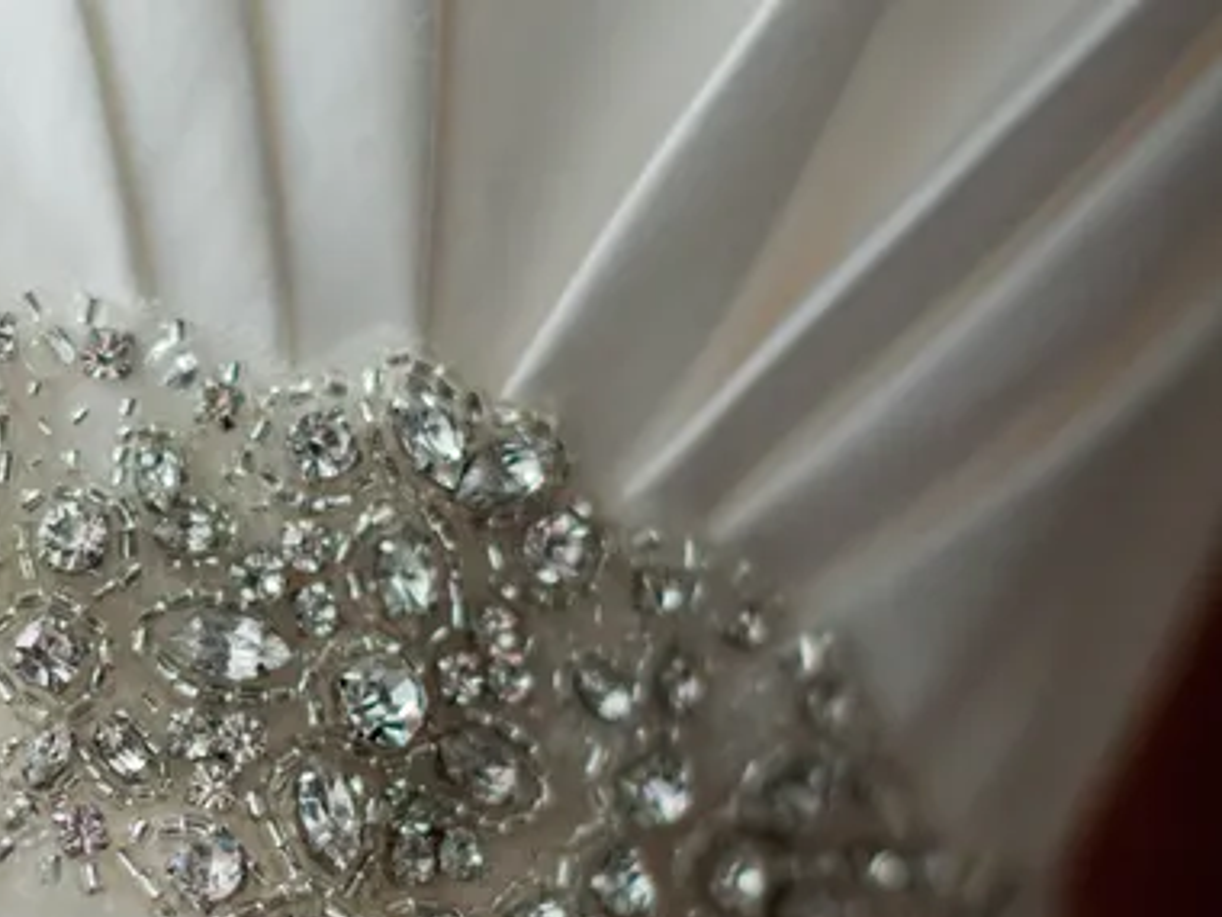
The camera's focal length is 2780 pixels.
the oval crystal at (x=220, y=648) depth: 29 cm
